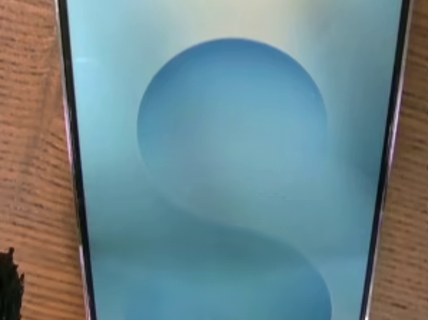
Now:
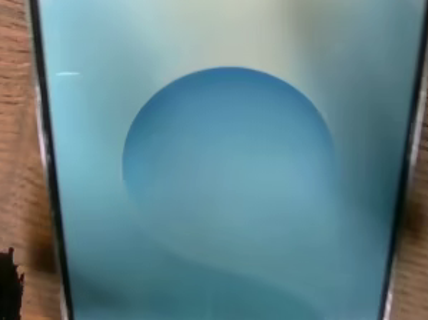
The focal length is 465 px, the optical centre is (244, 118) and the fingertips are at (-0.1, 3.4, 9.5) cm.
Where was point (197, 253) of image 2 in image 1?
[204, 208]
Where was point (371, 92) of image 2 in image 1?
[360, 63]
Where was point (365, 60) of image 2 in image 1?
[353, 34]
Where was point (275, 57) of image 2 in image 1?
[275, 30]
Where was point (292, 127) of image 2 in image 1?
[287, 93]
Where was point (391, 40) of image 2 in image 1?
[376, 16]
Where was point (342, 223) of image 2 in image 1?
[333, 181]
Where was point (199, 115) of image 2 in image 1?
[206, 81]
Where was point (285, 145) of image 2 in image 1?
[281, 109]
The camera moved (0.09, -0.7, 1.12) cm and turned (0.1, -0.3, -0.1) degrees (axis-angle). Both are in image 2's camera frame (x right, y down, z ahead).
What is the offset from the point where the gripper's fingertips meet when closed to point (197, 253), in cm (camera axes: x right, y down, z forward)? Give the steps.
Same point in image 1: (204, 208)
Lens distortion: small
Corrected for the turn = (204, 208) rotated by (-0.1, 0.3, 0.1) degrees = (206, 209)
Disparity in y = 209 - 253 = -44 px
Pixels from centre = 209 - 118 = 91 px
Depth = (focal length · move down - pixels from centre · move ahead) / disparity = (465 · (-0.7) - 91 · 1.12) / (-44) = (-325.5 - 101.92) / (-44) = -427.42 / (-44) = 9.7 cm
Right of the camera = (x - centre x) · depth / focal length = (197 - 244) · 9.7 / 465 = -1.0 cm
Down from the camera = (y - centre y) · depth / focal length = (253 - 118) · 9.7 / 465 = 2.8 cm
From the fingertips = (right, down, depth) - fingertips = (-1.0, 2.8, 9.7) - (-0.1, 3.4, 9.5) = (-0.9, -0.6, 0.2) cm
Between the fingers? yes
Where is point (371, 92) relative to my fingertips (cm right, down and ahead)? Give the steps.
Same point in image 1: (360, 63)
Lens distortion: small
Corrected for the turn = (360, 63) rotated by (-0.1, 0.3, 0.1) degrees = (363, 64)
Disparity in y = 64 - 92 = -28 px
Pixels from centre = 64 - 118 = -54 px
Depth = (focal length · move down - pixels from centre · move ahead) / disparity = (465 · (-0.7) - (-54) · 1.12) / (-28) = (-325.5 - (-60.48)) / (-28) = -265.02 / (-28) = 9.5 cm
Right of the camera = (x - centre x) · depth / focal length = (371 - 244) · 9.5 / 465 = 2.6 cm
Down from the camera = (y - centre y) · depth / focal length = (92 - 118) · 9.5 / 465 = -0.5 cm
From the fingertips = (right, down, depth) - fingertips = (2.6, -0.5, 9.5) - (-0.1, 3.4, 9.5) = (2.7, -3.9, 0.0) cm
Between the fingers? no
